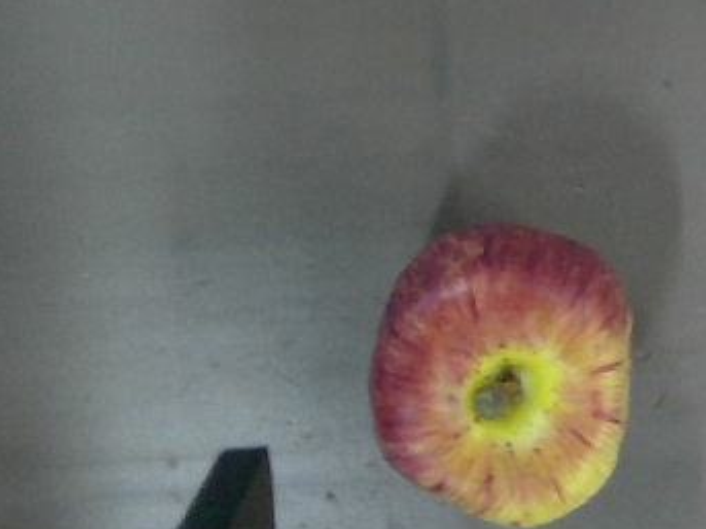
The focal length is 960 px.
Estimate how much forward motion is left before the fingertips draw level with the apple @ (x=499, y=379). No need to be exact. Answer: ~61mm
